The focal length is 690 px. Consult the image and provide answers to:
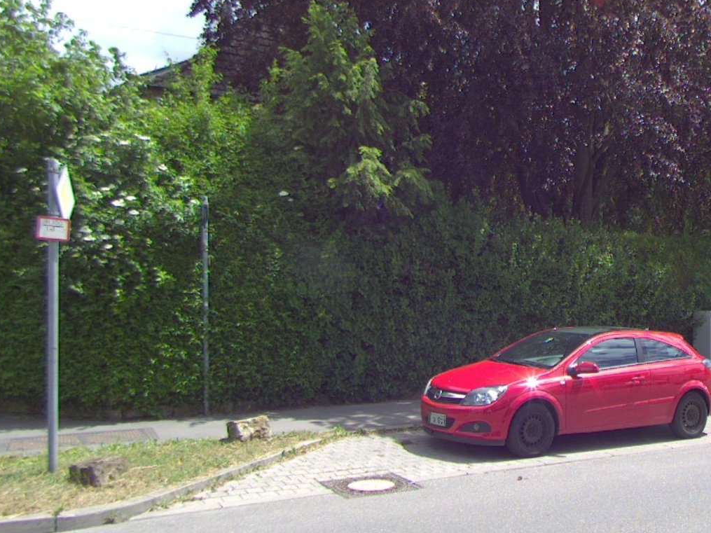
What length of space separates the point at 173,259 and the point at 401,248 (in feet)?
12.0

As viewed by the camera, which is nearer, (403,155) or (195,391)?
(195,391)

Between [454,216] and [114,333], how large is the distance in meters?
5.85

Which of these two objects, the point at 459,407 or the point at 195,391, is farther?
the point at 195,391

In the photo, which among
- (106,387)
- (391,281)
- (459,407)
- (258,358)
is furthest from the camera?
(391,281)

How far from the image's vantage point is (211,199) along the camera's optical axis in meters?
10.8

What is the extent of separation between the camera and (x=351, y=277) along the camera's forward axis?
448 inches

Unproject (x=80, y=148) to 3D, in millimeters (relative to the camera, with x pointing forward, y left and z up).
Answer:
(10499, 3803, 1580)

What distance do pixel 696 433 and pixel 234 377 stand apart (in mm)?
6605

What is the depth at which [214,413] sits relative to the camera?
1019cm

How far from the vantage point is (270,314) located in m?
10.8

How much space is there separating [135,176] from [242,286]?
2110 millimetres

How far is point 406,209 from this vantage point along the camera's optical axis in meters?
12.1

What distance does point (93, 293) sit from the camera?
10042 millimetres

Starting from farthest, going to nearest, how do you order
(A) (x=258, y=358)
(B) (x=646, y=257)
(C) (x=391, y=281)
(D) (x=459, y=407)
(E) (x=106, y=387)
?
(B) (x=646, y=257) → (C) (x=391, y=281) → (A) (x=258, y=358) → (E) (x=106, y=387) → (D) (x=459, y=407)

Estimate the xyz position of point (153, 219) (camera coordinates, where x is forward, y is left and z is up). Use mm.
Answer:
(10348, 2802, 627)

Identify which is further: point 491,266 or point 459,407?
point 491,266

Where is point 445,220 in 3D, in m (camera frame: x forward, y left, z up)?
(12.24, -1.61, 0.80)

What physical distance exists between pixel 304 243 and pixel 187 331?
220cm

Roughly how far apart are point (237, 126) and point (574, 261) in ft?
21.9

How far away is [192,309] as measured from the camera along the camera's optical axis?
10.4 meters

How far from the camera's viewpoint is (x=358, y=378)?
37.2ft

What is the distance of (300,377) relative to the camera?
35.9ft
